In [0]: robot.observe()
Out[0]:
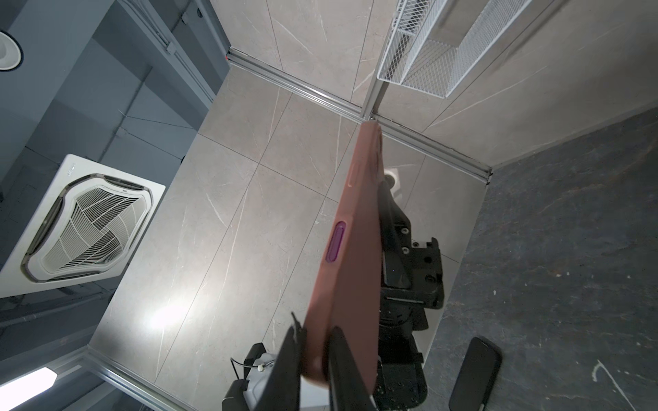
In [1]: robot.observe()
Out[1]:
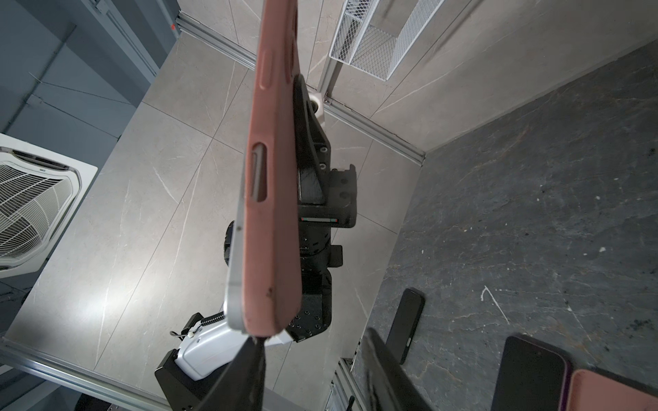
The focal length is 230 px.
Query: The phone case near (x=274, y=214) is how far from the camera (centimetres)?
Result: I'd say 8 cm.
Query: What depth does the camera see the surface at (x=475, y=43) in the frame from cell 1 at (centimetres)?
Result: Around 45 cm.
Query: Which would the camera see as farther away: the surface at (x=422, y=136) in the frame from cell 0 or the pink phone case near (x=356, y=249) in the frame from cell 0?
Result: The surface at (x=422, y=136) in the frame from cell 0 is more distant.
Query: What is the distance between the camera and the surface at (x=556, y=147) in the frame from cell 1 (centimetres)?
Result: The surface at (x=556, y=147) in the frame from cell 1 sits about 38 cm away.
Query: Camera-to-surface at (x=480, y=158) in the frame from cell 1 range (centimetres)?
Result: Close to 54 cm.
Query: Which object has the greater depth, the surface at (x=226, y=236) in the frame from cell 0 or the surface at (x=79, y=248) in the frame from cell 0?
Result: Farther: the surface at (x=79, y=248) in the frame from cell 0
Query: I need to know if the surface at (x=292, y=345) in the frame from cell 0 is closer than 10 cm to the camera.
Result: yep
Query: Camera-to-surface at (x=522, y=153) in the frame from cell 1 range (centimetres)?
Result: I'd say 44 cm.
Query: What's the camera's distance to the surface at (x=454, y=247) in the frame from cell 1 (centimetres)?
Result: The depth is 50 cm.
